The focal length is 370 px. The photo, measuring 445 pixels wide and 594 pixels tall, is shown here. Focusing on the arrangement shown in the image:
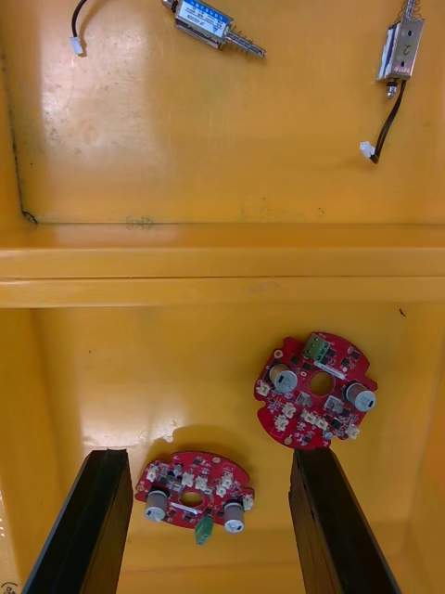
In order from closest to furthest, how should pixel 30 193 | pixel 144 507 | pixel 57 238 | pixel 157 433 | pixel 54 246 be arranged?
1. pixel 54 246
2. pixel 57 238
3. pixel 30 193
4. pixel 157 433
5. pixel 144 507

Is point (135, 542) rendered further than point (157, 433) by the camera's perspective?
Yes

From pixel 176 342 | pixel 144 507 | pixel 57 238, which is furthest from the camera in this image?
pixel 144 507

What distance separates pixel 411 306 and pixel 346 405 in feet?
0.286

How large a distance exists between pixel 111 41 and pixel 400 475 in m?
0.388

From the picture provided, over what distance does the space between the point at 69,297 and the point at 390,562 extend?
37.7 cm

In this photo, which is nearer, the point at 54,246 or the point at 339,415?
the point at 54,246

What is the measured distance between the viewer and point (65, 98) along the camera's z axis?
0.215 metres

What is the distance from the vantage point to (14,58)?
0.679ft

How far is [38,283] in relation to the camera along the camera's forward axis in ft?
0.590

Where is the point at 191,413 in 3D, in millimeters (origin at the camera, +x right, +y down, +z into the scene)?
(-17, 96, 278)

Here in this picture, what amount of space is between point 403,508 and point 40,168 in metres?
0.399

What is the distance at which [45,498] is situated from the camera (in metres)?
0.272

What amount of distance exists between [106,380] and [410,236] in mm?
226

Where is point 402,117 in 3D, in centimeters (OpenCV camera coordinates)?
(11.9, -10.7, 22.7)

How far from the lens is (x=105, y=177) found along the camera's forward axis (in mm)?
229

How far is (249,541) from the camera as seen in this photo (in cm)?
31.9

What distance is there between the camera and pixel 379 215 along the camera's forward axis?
0.245 metres

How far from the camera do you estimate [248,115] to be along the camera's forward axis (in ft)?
0.732

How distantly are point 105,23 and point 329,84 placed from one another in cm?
13.6

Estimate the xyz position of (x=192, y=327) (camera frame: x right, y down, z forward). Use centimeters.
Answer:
(-1.5, 2.8, 25.8)

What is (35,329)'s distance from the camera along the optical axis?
0.822 feet

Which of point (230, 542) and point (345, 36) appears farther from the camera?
point (230, 542)
